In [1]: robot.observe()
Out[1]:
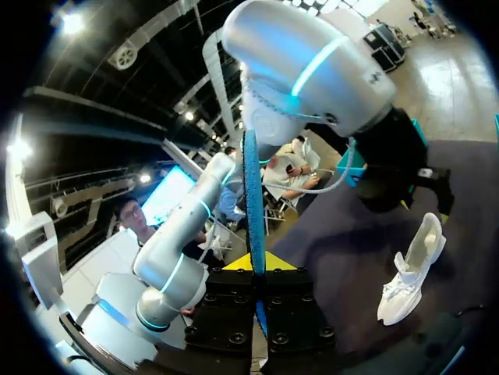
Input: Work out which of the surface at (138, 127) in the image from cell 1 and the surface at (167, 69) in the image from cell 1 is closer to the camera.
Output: the surface at (167, 69) in the image from cell 1
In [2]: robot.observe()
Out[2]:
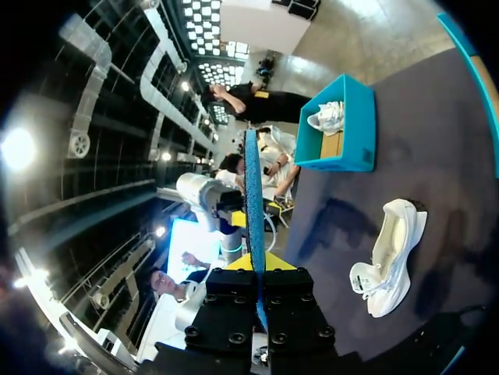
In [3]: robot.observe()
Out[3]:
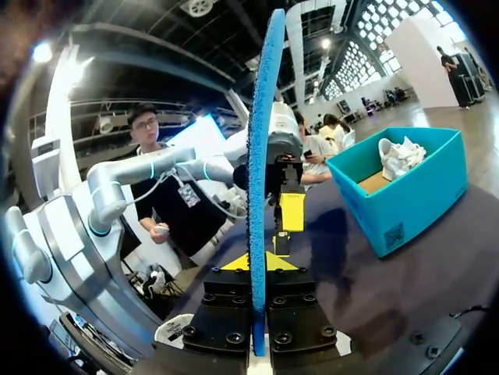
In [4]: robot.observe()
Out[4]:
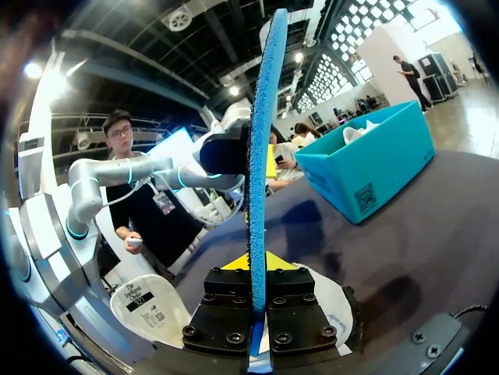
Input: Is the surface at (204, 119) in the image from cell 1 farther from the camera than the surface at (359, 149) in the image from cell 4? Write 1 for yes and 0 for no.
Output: 1
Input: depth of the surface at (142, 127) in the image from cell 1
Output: 435 cm
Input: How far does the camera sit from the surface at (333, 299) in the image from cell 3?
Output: 22 cm
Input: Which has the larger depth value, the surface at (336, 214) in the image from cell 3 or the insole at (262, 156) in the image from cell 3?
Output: the surface at (336, 214) in the image from cell 3
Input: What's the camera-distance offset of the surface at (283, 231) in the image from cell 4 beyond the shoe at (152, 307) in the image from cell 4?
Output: 31 cm
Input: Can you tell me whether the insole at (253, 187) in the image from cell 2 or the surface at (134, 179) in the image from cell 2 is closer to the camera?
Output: the insole at (253, 187) in the image from cell 2
